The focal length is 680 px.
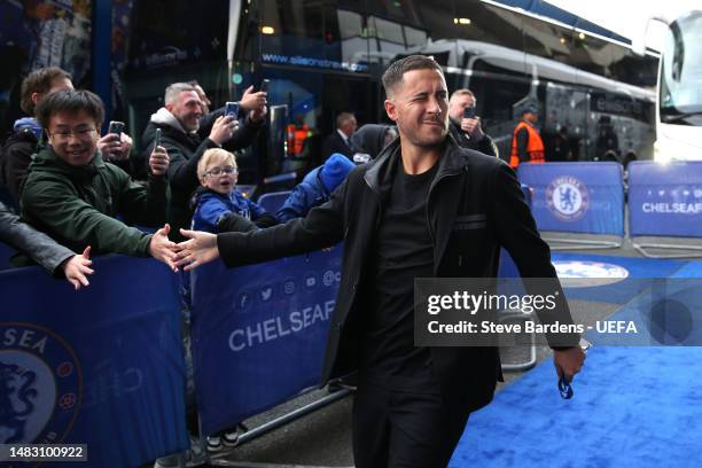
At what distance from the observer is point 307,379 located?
4.04 meters

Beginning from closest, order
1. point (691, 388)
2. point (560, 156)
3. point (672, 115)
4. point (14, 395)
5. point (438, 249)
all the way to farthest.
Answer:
1. point (438, 249)
2. point (14, 395)
3. point (691, 388)
4. point (672, 115)
5. point (560, 156)

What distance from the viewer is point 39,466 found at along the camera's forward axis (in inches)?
109

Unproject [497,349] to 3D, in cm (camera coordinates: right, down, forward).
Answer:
(50, 40, 234)

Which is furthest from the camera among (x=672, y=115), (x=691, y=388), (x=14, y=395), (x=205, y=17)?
(x=672, y=115)

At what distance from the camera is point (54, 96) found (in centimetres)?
284

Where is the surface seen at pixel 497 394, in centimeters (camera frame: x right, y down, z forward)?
(98, 107, 457)

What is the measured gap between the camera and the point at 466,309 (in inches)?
87.1

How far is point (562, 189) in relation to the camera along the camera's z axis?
10.3 meters

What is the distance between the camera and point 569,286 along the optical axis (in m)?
7.60

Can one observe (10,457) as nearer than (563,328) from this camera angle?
No

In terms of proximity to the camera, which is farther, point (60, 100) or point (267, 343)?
point (267, 343)

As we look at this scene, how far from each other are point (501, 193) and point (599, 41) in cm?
1563

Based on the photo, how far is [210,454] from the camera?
374cm

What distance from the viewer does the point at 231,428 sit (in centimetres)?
380

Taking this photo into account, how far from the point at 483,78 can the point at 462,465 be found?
975 cm

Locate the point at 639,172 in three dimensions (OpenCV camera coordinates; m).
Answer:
(4.09, -0.87, 9.66)

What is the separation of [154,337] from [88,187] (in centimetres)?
75

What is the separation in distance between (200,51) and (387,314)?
21.7ft

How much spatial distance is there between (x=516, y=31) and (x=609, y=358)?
9.39 metres

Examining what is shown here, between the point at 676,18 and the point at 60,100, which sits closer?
the point at 60,100

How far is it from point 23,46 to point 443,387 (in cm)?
627

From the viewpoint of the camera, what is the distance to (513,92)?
42.6 feet
